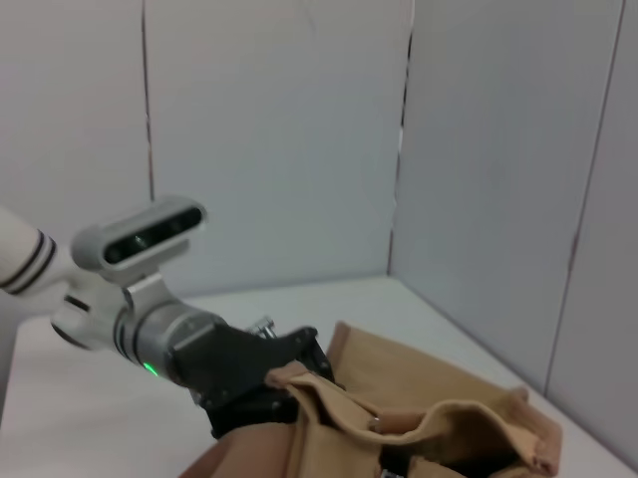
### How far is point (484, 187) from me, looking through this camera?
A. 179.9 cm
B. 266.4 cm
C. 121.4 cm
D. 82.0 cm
D

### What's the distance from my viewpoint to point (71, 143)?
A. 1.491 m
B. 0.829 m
B

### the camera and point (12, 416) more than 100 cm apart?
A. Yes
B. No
B

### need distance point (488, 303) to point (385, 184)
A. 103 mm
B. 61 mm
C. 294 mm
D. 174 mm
C

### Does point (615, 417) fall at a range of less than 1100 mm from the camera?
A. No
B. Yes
B

